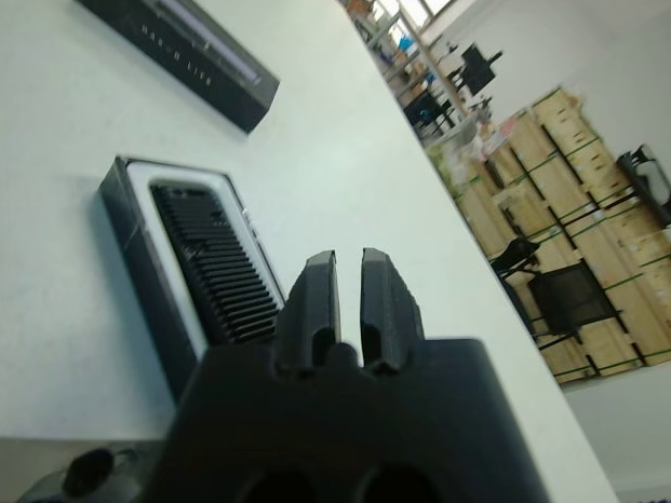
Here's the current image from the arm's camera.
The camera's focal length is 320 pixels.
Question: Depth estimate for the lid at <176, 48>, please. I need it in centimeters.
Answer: 19

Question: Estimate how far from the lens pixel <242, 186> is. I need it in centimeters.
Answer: 20

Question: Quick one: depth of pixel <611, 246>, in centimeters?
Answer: 216

